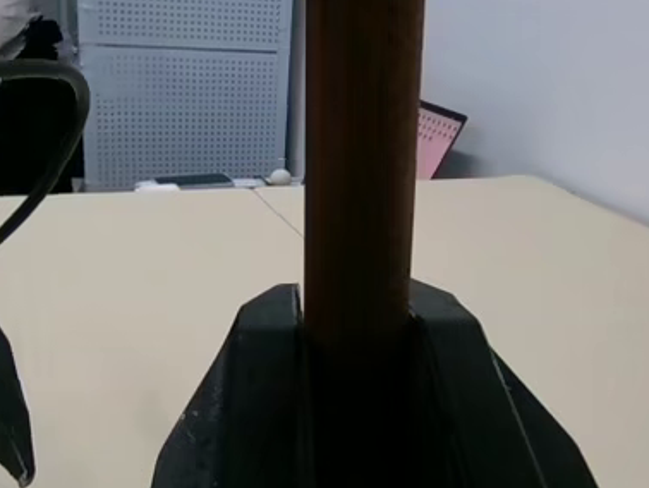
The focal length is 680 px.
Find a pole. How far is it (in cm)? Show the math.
Position in the image: (366, 90)
Edge pixels: (306, 242), (411, 242)
Apparent size = 411 − 306 = 105 px
Actual size ≈ 1.1 cm
Depth = focal length × actual size ÷ apparent size = 680 × 1.1 ÷ 105 = 7.1 cm
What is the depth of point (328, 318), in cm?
7.4
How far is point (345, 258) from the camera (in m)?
0.073
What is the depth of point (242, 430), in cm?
6.3
